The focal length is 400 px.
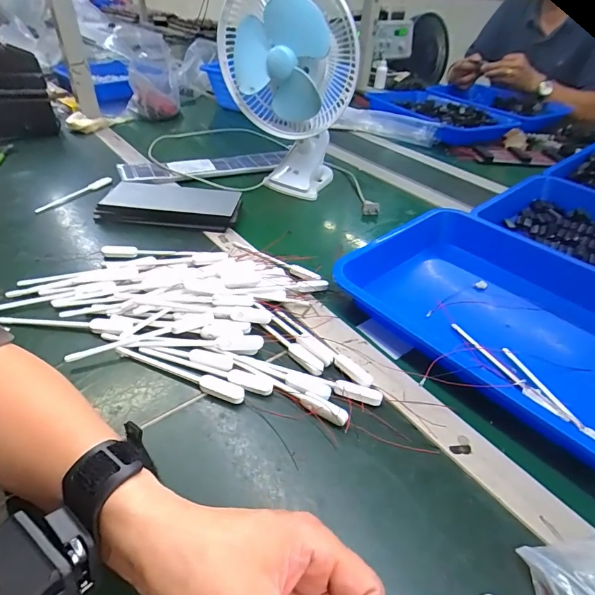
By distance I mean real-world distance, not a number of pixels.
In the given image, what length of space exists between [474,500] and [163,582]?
0.801ft

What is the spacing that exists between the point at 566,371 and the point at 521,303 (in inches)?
4.08

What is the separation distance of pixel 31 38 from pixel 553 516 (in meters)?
1.754

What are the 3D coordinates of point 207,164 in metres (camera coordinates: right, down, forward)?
(-0.172, -0.252, 0.753)

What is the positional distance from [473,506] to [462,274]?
0.305 meters

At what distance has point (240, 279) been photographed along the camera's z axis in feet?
1.468

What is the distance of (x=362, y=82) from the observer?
1577 millimetres

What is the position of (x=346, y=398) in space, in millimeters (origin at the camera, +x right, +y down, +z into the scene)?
(47, 95, 374)

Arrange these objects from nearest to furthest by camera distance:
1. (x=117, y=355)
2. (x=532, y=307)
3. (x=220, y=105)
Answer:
(x=117, y=355)
(x=532, y=307)
(x=220, y=105)

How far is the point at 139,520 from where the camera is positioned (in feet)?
0.634

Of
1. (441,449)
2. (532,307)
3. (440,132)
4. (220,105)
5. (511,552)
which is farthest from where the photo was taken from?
(220,105)

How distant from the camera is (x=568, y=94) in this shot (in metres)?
1.124

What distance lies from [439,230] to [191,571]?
0.534 meters

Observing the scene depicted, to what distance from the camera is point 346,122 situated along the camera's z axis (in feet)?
3.266

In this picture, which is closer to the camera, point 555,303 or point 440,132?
point 555,303

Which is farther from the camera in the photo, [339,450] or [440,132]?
[440,132]

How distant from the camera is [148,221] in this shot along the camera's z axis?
593mm

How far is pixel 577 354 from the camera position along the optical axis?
0.431m

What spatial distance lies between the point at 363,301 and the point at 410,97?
3.170ft

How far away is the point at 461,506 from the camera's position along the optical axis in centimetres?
30.8

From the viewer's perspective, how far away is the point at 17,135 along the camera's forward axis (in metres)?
0.819

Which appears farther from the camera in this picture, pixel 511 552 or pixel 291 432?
pixel 291 432

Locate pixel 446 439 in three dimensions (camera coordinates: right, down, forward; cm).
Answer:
(13.1, 12.5, 34.9)
